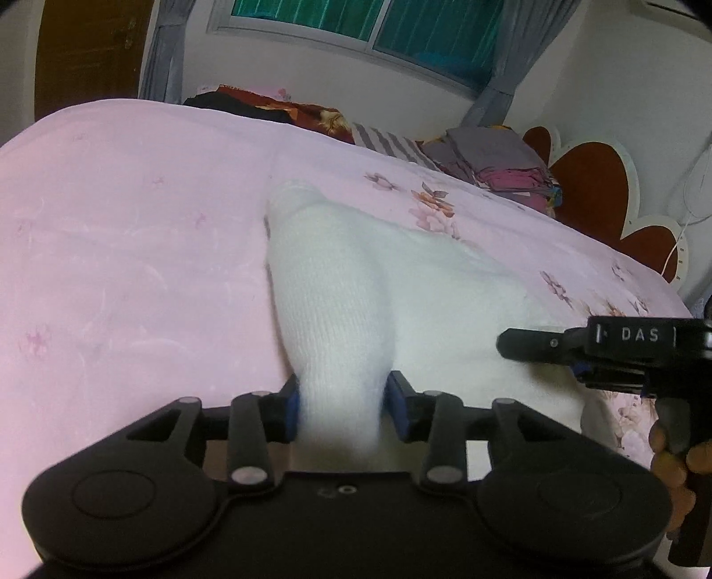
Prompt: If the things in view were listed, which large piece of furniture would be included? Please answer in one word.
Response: Bed

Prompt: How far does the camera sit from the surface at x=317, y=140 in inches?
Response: 17.5

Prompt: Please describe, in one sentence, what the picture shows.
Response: The picture shows a pale piece of fabric on a bed with a pink floral cover, with one black gripper at the bottom and another held by a hand at the right.

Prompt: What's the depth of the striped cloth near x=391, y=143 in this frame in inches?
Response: 62.0

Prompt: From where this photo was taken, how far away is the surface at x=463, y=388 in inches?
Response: 7.0

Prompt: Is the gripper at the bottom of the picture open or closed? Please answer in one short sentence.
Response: The gripper is partly open, with fabric between its jaws.

